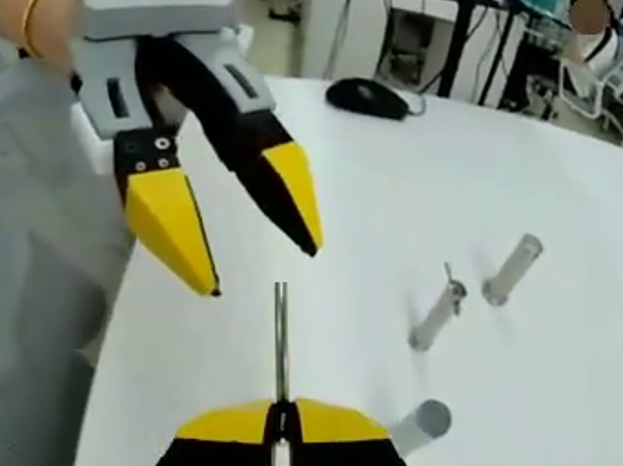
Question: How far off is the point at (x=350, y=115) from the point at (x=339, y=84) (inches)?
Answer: 1.8 in.

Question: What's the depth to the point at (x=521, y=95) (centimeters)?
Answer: 208.6 cm.

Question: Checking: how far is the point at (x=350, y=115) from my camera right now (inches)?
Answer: 18.6 in.

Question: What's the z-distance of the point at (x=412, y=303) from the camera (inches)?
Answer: 11.2 in.

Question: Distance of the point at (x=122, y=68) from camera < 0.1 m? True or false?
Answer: False.

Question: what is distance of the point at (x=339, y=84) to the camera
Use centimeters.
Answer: 47.8 cm.

